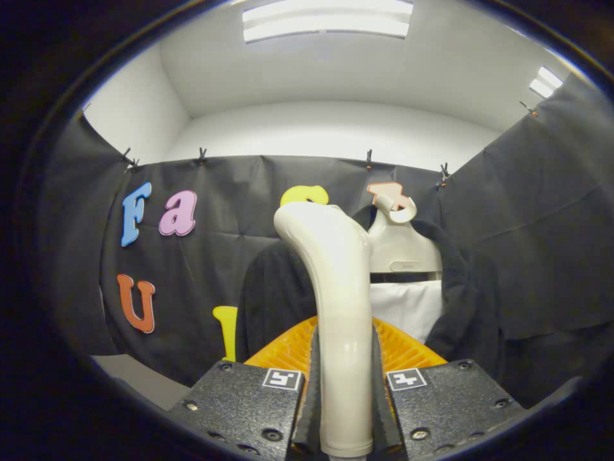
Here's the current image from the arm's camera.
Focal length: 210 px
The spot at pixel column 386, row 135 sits 107.5cm from the camera.
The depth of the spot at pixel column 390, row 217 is 27.7cm.
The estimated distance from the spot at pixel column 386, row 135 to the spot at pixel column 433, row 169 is 39.2cm.
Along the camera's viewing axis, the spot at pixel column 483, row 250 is 47.9cm out.
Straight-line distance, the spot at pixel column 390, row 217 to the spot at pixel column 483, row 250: 49.3cm.
